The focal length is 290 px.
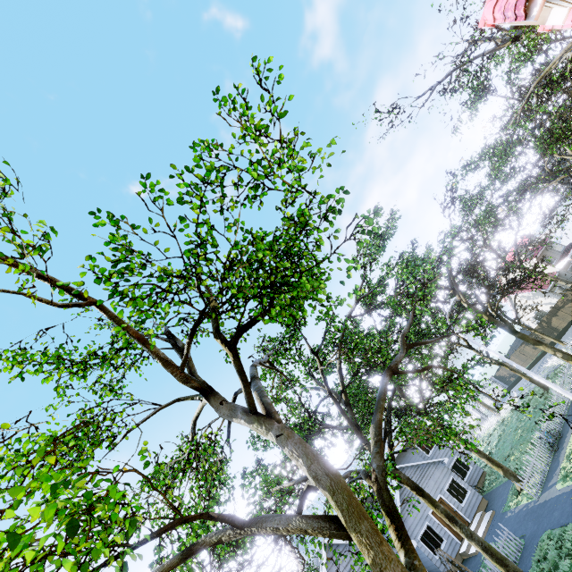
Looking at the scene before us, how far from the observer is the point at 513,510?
54.5 ft

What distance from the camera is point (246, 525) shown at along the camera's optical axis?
16.8 feet

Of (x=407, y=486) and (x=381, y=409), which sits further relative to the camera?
(x=407, y=486)

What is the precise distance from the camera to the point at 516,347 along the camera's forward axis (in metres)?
48.9

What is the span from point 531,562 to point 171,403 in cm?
1698

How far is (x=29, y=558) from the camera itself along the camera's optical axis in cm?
209

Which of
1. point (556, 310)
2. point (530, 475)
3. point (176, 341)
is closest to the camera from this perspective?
point (176, 341)

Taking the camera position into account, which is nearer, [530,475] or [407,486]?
[407,486]

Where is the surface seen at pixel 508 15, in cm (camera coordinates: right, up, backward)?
(437, 532, -563)

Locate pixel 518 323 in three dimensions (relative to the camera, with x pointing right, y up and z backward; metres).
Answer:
(21.69, -3.54, -26.64)

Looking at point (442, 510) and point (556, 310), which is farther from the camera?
point (556, 310)

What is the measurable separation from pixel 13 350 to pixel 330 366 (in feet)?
80.5

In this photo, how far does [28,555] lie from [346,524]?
3.85m

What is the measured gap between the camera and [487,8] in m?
6.21

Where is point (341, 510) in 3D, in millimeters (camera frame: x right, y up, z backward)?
(840, -3380, -4301)

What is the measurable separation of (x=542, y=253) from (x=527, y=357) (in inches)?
618

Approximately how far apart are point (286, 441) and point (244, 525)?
1673mm

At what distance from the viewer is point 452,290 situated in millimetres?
23000

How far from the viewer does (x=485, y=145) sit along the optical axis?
18875mm

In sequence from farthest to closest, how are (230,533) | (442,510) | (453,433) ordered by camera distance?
(442,510), (453,433), (230,533)

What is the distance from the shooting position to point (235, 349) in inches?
235

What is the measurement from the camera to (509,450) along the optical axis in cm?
2373

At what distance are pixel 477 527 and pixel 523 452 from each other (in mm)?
6110
